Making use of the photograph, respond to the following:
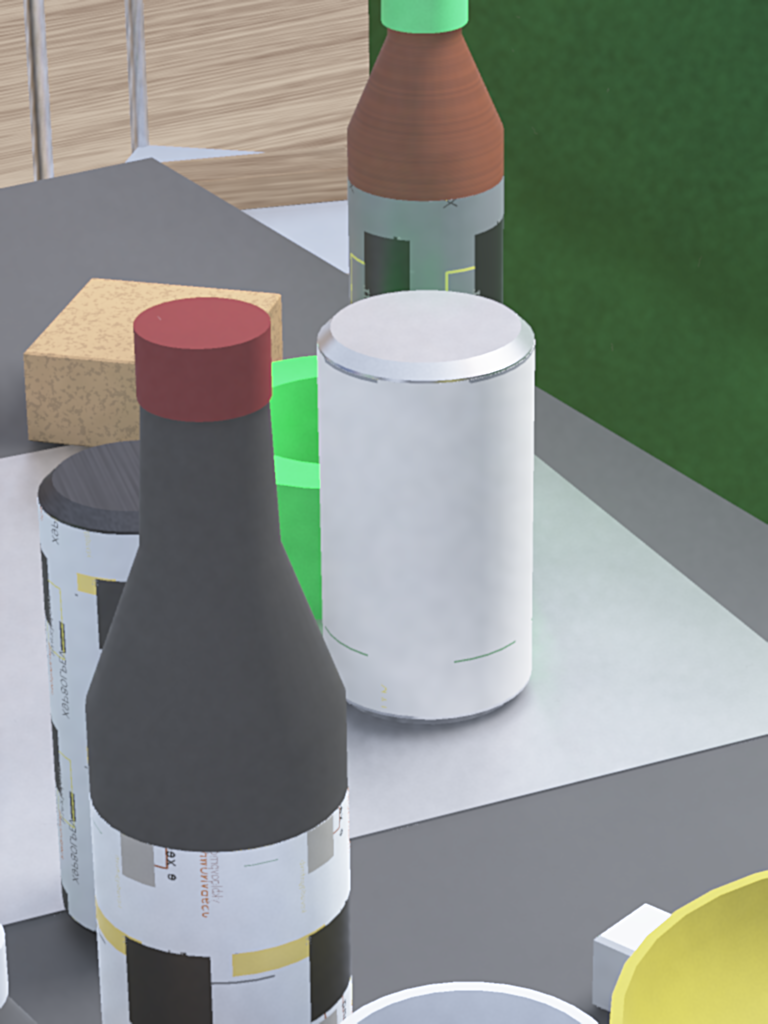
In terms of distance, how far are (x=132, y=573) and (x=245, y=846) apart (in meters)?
0.066

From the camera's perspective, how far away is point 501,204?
1.172 m

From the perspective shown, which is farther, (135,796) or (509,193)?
(509,193)

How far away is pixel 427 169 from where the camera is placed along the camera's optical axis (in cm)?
114.4

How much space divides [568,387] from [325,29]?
2.663 m

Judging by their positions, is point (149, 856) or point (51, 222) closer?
point (149, 856)

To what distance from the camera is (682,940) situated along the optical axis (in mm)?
842

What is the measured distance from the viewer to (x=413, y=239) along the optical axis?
1155 mm

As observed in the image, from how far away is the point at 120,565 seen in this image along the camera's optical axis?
85.4cm

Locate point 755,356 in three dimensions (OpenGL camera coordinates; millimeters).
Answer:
(153, 64, -1350)

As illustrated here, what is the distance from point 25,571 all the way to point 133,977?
1.240 feet

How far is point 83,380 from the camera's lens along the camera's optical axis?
1.203 m

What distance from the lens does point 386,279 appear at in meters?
1.166

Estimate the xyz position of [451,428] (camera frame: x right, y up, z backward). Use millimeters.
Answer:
(20, 25, -975)

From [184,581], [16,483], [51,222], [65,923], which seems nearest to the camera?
[184,581]

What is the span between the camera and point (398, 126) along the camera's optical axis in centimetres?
114.3

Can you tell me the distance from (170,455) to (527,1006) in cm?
14.7
